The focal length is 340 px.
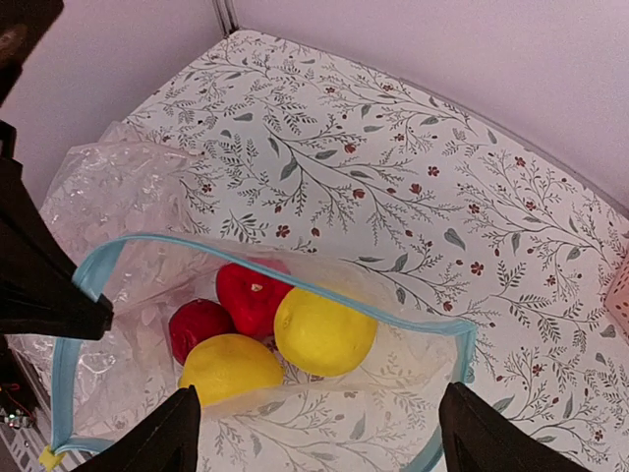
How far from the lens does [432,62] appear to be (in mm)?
463

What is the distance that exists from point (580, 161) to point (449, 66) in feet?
0.853

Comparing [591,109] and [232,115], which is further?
[232,115]

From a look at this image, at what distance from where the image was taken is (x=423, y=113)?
1.542 ft

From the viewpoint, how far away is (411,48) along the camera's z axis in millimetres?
468

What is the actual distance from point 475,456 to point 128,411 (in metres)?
0.384

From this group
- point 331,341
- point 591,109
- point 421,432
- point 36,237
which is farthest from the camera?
point 591,109

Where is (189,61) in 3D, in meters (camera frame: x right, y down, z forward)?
(-0.272, -0.370, 0.619)

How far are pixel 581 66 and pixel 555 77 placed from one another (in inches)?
1.71

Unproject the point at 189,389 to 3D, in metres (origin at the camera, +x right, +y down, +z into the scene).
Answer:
(-0.038, 0.047, 0.088)

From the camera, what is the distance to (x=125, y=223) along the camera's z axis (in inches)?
15.52

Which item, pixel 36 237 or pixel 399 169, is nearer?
pixel 36 237

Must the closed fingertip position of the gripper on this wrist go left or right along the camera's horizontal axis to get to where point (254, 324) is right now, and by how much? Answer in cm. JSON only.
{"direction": "left", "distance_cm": 5.2}

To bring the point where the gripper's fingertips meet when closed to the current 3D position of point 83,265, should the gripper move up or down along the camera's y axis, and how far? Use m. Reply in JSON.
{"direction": "up", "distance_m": 0.042}

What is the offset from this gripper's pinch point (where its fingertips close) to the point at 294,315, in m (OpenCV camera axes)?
(-0.017, 0.005, 0.141)

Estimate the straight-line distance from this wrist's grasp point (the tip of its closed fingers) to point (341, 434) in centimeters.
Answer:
25.2

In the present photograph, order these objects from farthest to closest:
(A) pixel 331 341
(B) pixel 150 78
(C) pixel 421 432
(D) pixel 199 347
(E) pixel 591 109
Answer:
(B) pixel 150 78, (E) pixel 591 109, (C) pixel 421 432, (D) pixel 199 347, (A) pixel 331 341

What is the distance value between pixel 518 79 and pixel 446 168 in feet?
0.595

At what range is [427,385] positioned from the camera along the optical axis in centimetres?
31.1

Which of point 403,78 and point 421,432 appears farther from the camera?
point 403,78

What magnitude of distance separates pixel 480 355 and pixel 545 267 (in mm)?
147

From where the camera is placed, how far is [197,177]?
444 millimetres

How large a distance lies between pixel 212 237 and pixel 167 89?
1.120 ft

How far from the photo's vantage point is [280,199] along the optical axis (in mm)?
418

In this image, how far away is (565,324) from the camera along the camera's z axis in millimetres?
319

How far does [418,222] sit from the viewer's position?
39.2 cm

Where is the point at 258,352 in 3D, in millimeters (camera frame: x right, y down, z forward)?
(-46, 94, 254)
